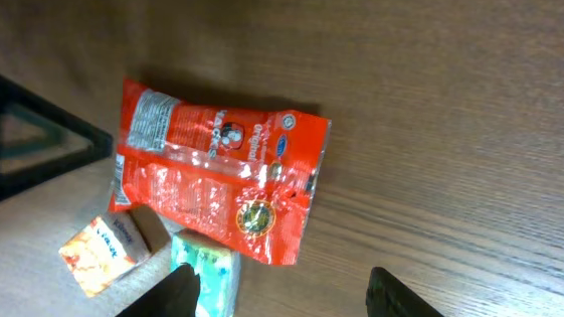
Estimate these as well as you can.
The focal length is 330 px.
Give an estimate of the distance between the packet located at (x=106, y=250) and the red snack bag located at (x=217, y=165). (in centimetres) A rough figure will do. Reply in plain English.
Taking depth into account, the packet located at (x=106, y=250) and the red snack bag located at (x=217, y=165) are 14 cm apart.
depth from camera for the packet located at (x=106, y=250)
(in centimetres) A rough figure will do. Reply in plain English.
The camera is separated from the packet located at (x=106, y=250) by 28 cm.
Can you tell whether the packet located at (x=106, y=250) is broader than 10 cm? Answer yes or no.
no
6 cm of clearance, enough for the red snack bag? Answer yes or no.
no
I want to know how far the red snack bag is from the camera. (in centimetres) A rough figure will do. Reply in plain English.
The scene depth at the red snack bag is 22 cm.
